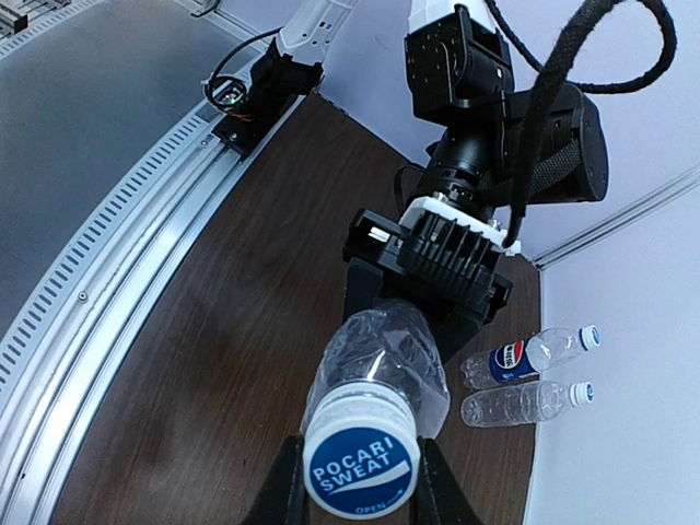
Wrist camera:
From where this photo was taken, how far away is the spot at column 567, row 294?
Maybe 800mm.
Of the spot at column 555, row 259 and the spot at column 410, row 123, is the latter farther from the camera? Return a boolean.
false
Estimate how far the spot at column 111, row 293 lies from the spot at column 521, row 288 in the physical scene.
approx 792mm
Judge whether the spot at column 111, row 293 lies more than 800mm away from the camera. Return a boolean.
false
